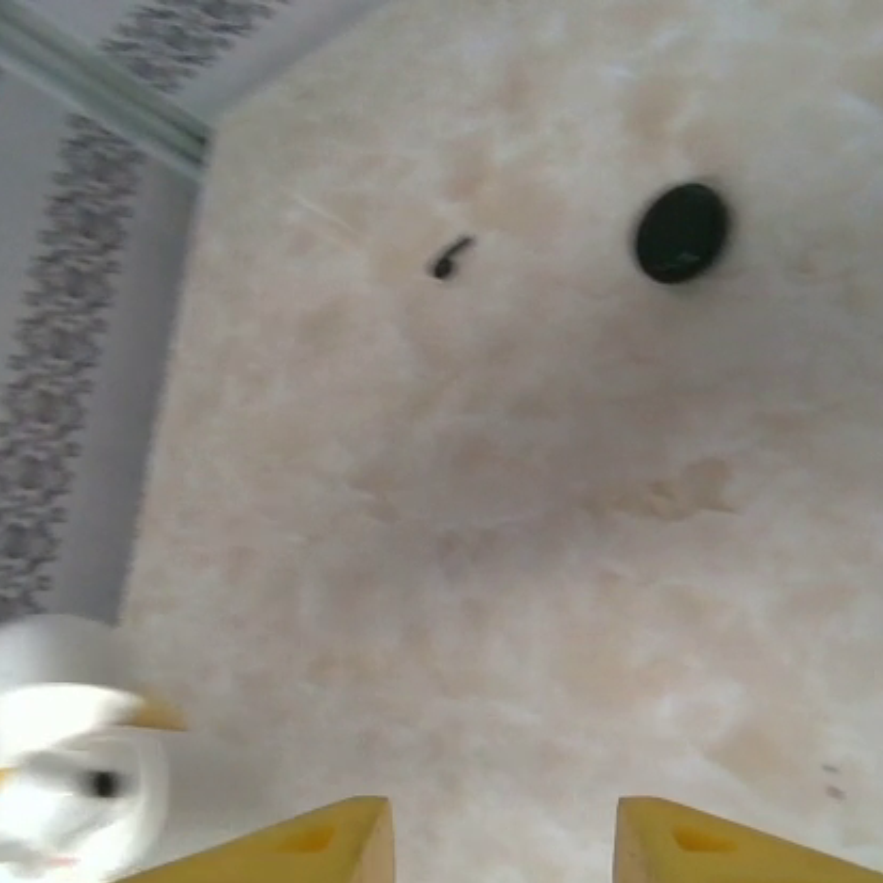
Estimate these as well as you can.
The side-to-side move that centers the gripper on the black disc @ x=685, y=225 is 8.8 cm right.
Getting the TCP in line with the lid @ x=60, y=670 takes 6.2 cm left and 0.3 cm up.
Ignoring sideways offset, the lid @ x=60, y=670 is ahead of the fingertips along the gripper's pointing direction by 2.8 cm.
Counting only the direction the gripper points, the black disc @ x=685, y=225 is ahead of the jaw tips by 34.6 cm.
